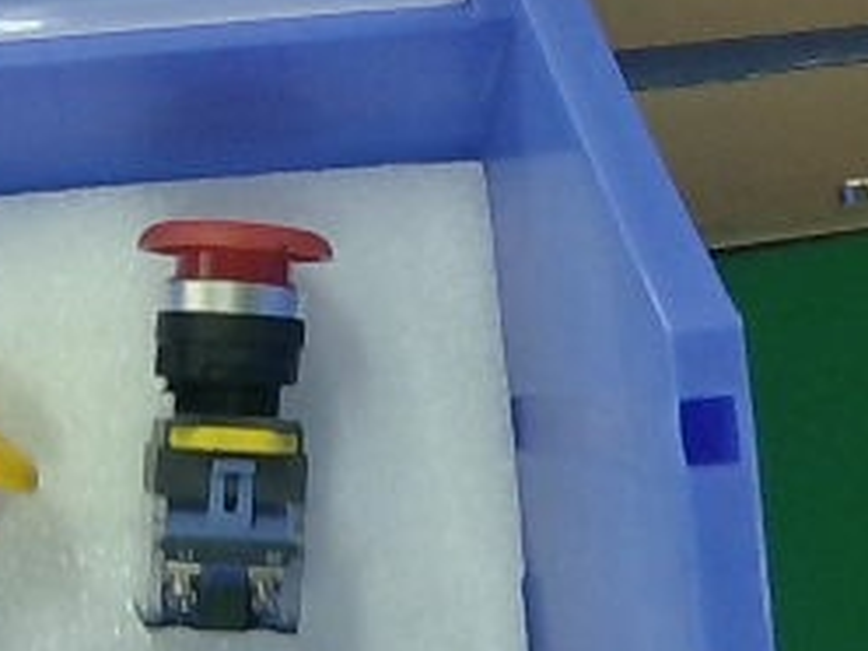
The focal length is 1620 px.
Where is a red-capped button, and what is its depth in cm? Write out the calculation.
Position in the image: (218, 250)
Edge pixels: (141, 244), (329, 258)
Apparent span = √((329 - 141)² + (258 - 244)²) = 189 px
Physical span ≈ 3.7 cm
Depth = focal length × physical span / apparent span = 1620 × 3.7 / 189 = 31.7 cm
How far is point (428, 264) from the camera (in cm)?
34.0
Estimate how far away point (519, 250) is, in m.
0.317
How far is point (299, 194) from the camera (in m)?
0.339
